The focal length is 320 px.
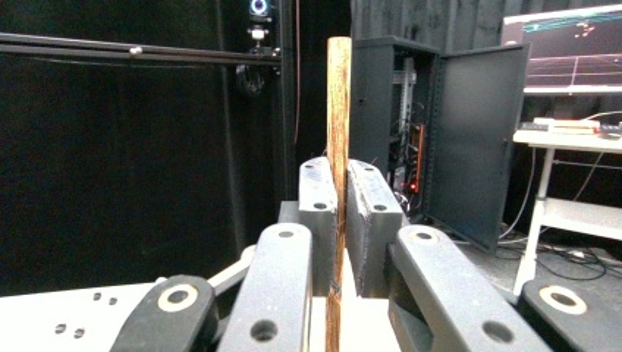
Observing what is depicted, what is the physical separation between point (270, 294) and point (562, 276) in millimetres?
2018

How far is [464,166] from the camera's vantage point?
1.694 m

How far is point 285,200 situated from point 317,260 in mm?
1488

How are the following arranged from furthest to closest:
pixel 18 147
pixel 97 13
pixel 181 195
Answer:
pixel 181 195, pixel 97 13, pixel 18 147

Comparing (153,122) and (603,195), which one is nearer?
(153,122)

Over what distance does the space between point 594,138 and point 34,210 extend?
1791mm

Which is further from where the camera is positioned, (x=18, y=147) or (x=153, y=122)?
(x=153, y=122)

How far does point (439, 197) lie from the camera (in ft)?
6.291

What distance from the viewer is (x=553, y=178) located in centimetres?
164.5

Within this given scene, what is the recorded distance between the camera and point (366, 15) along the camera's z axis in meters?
2.103

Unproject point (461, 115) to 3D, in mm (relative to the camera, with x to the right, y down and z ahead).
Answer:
(799, -322, 1675)

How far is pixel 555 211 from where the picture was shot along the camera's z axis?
155.1 cm

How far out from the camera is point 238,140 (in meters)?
1.335

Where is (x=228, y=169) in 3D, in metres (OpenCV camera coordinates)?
(-0.334, -0.028, 1.304)

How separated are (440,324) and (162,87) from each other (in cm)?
113.7

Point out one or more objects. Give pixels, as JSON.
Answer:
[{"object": "stick", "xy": [338, 110]}]

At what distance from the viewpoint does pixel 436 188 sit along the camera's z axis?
6.367 feet

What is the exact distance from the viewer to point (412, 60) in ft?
6.108
